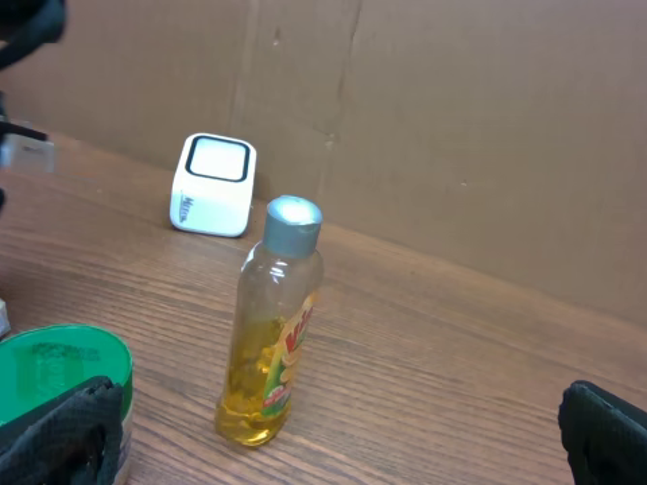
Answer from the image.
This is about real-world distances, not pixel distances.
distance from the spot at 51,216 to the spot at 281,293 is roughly 37.5 cm
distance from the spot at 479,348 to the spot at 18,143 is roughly 43.2 cm
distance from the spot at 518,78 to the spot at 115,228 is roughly 50.3 cm
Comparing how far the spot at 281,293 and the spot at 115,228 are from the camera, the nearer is the spot at 281,293.
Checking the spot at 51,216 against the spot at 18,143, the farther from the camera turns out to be the spot at 51,216.
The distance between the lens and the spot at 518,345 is 46.7 cm.
